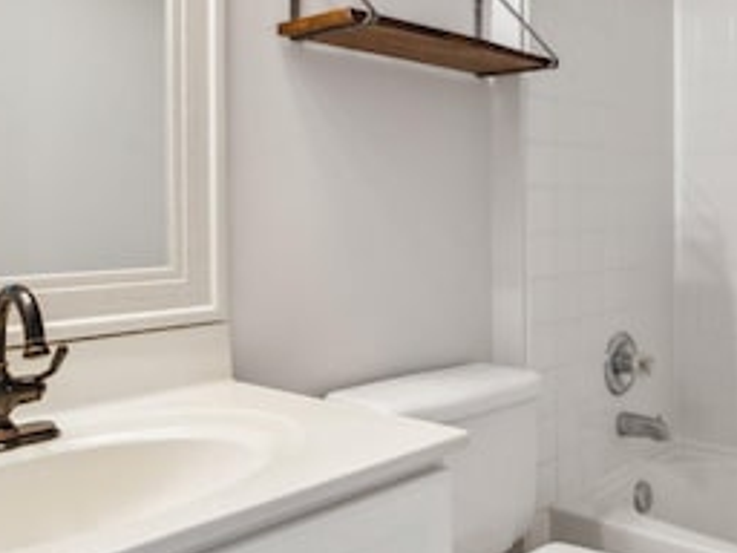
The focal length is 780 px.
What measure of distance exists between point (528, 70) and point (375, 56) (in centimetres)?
39

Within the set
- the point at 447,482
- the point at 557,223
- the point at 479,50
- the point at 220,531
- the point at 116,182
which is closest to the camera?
the point at 220,531

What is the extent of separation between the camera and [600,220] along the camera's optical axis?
206 cm

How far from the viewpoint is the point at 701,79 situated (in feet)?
7.47

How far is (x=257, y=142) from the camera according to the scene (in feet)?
4.74

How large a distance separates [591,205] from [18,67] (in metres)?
1.37

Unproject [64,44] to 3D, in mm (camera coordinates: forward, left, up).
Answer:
(1247, 437, 352)

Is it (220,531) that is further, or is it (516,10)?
(516,10)

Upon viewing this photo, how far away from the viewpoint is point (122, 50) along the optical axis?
1293 mm

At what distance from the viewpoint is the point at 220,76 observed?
137 centimetres

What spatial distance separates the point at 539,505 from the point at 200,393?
0.98m

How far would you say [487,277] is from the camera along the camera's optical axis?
188cm

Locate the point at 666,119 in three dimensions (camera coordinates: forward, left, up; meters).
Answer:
(2.31, -0.95, 0.50)

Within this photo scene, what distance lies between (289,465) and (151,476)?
10.3 inches

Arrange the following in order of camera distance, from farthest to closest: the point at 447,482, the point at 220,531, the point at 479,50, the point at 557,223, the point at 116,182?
the point at 557,223 → the point at 479,50 → the point at 116,182 → the point at 447,482 → the point at 220,531

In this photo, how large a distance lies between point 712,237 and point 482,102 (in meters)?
0.97

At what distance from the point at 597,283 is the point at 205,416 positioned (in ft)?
4.00

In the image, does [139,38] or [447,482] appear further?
[139,38]

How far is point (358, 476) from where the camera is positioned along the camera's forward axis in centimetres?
94

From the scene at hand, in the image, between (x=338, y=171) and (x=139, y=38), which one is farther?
(x=338, y=171)

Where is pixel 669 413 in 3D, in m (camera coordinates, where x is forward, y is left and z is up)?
(2.39, -0.97, -0.43)

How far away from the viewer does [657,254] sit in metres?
2.30

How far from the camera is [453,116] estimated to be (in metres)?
1.78
